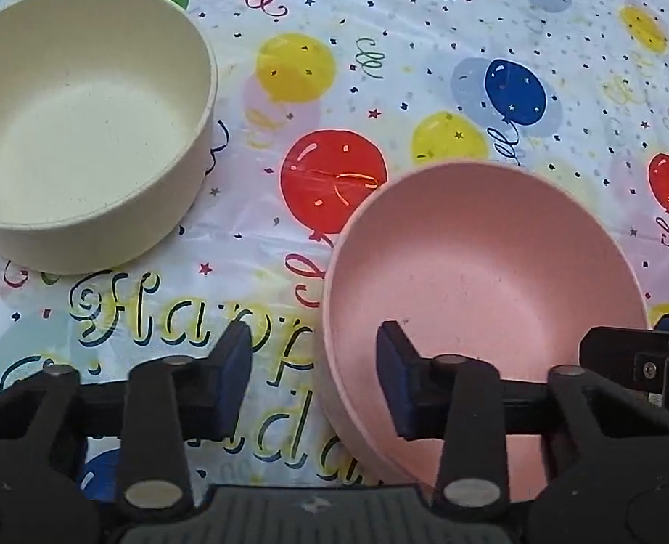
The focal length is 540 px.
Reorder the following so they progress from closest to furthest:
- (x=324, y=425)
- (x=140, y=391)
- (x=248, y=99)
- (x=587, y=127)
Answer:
(x=140, y=391) → (x=324, y=425) → (x=248, y=99) → (x=587, y=127)

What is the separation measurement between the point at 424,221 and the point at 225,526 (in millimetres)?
146

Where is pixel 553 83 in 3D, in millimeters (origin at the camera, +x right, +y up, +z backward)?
(124, 102, -274)

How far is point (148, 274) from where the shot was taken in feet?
0.641

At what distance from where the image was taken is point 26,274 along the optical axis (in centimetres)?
18.6

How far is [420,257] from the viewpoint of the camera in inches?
7.89

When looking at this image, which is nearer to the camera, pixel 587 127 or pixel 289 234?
pixel 289 234

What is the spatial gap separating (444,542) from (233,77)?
0.225 meters

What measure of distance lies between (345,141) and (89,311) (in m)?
0.128

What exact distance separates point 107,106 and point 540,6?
269 mm

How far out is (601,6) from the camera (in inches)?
12.63

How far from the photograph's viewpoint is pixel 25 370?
6.73 inches

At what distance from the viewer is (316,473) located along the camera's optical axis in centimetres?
17.9

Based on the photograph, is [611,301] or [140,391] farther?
[611,301]

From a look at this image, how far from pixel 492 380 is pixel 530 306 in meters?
0.120

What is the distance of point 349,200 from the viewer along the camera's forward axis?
221 mm

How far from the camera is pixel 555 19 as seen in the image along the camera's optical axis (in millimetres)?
300

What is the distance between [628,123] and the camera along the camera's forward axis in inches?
10.79

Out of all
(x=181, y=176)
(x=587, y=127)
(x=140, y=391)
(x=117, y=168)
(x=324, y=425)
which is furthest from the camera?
(x=587, y=127)

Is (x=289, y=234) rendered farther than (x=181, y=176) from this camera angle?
Yes

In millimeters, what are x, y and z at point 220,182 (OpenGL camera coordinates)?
(-46, 36, -214)

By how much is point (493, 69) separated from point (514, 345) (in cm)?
15.2

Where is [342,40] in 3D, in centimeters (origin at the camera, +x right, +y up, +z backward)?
(0.5, 11.7, -25.9)
